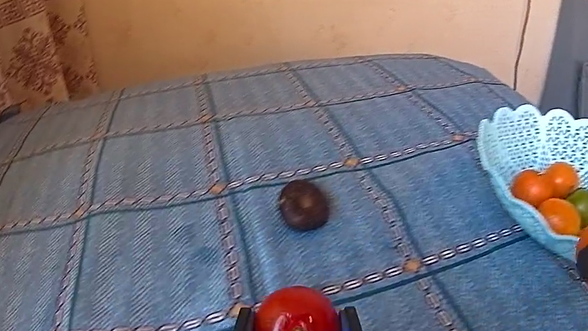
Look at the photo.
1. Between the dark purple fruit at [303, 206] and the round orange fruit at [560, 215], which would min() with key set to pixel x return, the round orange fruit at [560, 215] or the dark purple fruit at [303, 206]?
the dark purple fruit
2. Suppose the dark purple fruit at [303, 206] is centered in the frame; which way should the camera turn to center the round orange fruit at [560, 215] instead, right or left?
right
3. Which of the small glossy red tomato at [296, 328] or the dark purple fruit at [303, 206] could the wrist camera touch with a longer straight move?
the dark purple fruit
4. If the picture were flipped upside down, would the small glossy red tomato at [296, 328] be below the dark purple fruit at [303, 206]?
no
